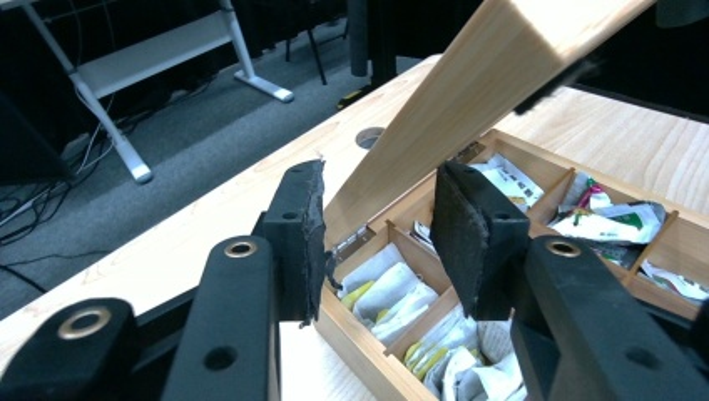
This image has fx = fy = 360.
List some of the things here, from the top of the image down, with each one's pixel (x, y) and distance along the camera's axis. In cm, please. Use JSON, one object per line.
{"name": "white metal desk frame", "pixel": [101, 77], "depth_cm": 157.9}
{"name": "white tea bag packet", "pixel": [507, 177], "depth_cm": 31.3}
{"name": "white tea bag packet", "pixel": [591, 226], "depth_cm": 26.4}
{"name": "white tea bag packet", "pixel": [420, 233], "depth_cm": 29.0}
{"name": "wooden compartment box", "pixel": [678, 248], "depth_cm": 25.5}
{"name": "white tea bag packet", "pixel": [372, 269], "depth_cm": 27.0}
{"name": "white tea bag packet", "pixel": [398, 281], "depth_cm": 26.3}
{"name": "white tea bag packet", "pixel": [679, 284], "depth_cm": 23.2}
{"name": "white tea bag packet", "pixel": [390, 326], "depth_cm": 22.1}
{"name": "white tea bag packet", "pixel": [495, 343], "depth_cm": 22.6}
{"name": "white tea bag packet", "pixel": [460, 361], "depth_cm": 20.2}
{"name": "white tea bag packet", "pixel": [500, 380], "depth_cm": 19.6}
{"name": "white tea bag packet", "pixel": [433, 381], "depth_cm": 21.1}

